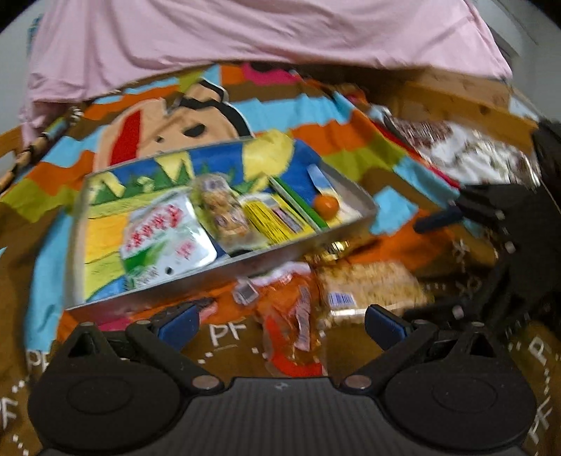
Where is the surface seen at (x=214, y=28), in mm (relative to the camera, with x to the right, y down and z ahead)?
(-175, -554, 481)

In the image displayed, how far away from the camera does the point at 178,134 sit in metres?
0.405

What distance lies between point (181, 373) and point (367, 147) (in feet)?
1.626

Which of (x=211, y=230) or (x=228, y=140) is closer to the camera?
(x=211, y=230)

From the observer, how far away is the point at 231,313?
20.5cm

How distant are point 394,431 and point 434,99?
0.748 meters

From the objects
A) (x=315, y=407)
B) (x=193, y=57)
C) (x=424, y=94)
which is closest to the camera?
(x=315, y=407)

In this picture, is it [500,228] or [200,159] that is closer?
[500,228]

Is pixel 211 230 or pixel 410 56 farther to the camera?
pixel 410 56

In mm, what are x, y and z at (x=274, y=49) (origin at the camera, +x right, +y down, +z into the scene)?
(-19, -480, 514)

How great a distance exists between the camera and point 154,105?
0.413 meters

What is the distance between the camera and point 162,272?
22.6 centimetres

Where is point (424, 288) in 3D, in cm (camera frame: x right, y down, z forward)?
(13.4, 4.2, 21.6)

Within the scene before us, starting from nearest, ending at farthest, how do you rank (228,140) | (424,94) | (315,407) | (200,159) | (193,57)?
(315,407), (200,159), (228,140), (193,57), (424,94)

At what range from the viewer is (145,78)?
48.4 cm

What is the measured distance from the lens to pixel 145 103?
1.360ft

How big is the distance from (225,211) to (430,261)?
22.7 centimetres

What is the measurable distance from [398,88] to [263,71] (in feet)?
1.359

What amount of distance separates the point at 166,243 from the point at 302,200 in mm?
173

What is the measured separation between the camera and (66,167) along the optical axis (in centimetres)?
32.0

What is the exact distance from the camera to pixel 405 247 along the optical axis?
0.276 metres

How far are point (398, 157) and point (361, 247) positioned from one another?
0.236 meters

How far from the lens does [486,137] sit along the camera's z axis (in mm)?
388
